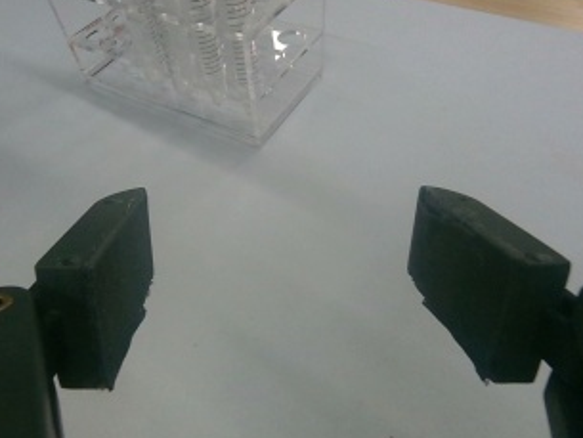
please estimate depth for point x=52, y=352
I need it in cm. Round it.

about 7 cm

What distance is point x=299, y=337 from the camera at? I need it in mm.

about 179 mm

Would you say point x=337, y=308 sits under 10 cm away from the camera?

no

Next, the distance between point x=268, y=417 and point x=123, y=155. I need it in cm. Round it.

about 17 cm

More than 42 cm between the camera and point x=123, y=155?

no

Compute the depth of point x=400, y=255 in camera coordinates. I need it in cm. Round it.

about 20 cm

